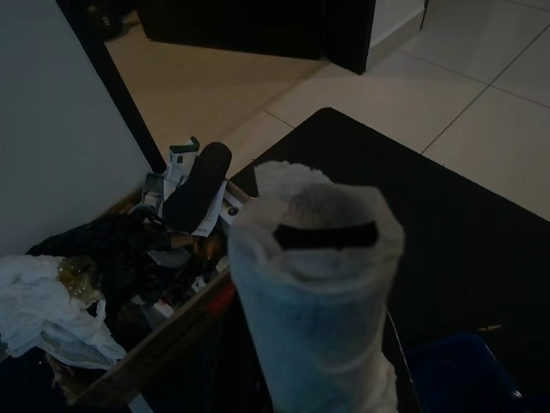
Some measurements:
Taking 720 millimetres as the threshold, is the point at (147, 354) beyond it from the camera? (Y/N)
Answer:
N
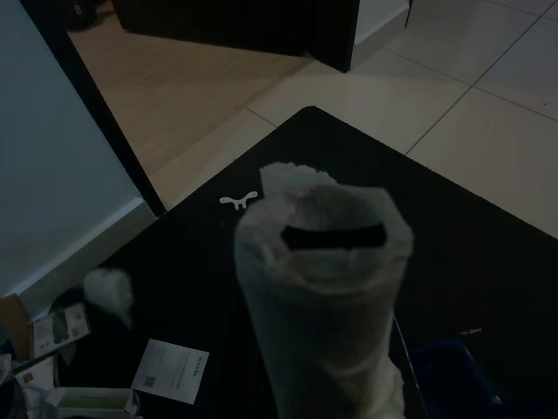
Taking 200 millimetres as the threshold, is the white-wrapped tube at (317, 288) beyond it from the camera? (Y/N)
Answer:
N
